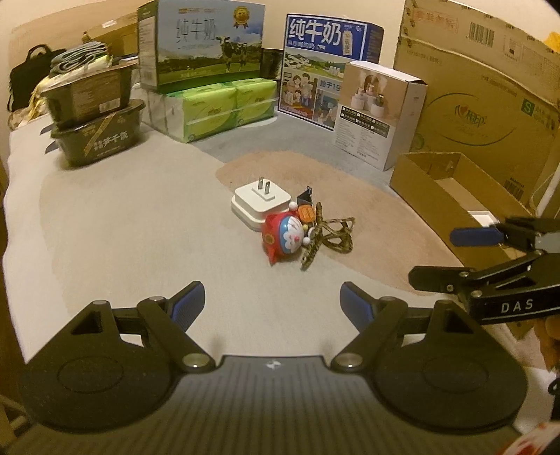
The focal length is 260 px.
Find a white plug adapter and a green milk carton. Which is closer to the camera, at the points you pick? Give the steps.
White plug adapter: pixel (261, 203), depth: about 30.6 cm
Green milk carton: pixel (203, 42), depth: about 42.7 cm
Depths: 30.6 < 42.7
Closer: white plug adapter
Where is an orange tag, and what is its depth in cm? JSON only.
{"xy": [306, 214], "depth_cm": 29.1}
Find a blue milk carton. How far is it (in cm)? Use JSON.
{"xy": [326, 67], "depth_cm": 51.4}
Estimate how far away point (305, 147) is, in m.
0.501
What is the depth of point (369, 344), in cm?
6.5
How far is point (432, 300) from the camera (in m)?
0.246
